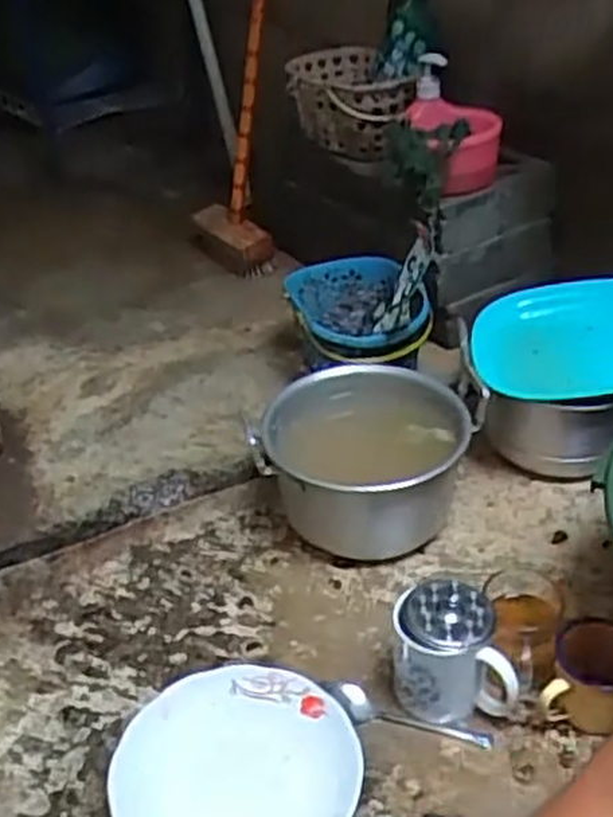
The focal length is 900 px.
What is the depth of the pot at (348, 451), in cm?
97.3
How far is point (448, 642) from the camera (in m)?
0.742
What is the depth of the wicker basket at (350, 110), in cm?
136.2
